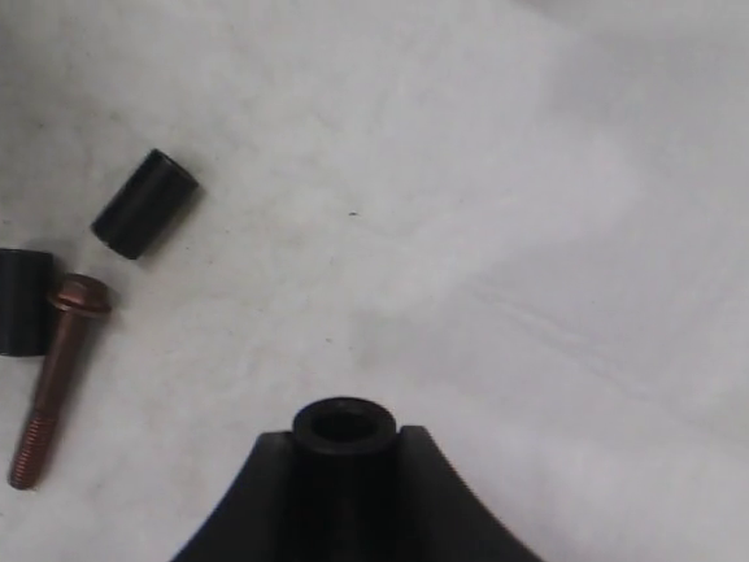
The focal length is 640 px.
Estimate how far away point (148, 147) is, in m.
0.207
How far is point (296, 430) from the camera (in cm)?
10.7
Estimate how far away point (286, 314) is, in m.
0.211
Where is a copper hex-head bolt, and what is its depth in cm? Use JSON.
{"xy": [81, 299], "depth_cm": 19.8}
